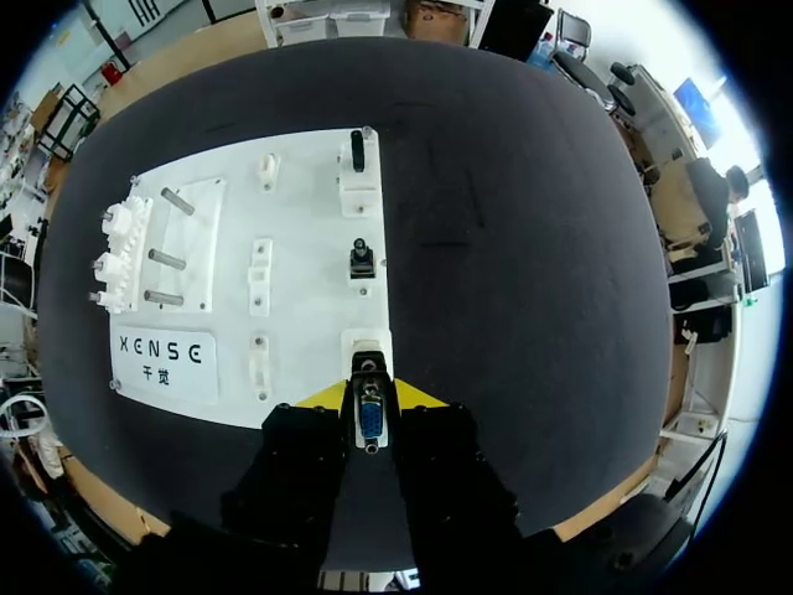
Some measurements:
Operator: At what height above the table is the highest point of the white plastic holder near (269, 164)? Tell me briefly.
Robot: It reaches 22 mm.
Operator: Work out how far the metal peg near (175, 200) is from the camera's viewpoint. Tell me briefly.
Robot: I'd say 151 mm.
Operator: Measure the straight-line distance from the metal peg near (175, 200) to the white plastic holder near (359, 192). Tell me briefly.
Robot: About 151 mm.
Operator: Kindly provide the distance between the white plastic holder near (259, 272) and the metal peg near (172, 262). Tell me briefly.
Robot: Around 77 mm.
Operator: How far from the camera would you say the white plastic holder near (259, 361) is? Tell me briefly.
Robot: About 173 mm.
